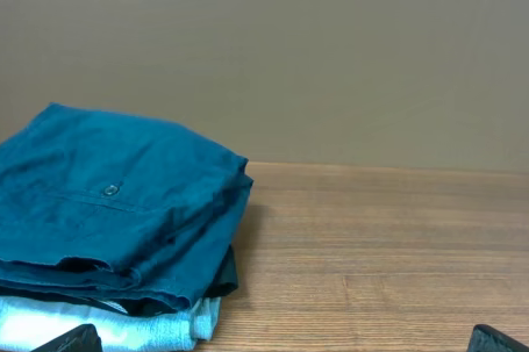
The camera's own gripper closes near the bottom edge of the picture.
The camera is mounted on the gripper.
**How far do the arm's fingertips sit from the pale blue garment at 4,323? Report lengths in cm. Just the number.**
28.0

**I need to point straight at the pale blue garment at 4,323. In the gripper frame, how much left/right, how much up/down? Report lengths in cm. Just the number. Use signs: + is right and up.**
-20.9, -12.4

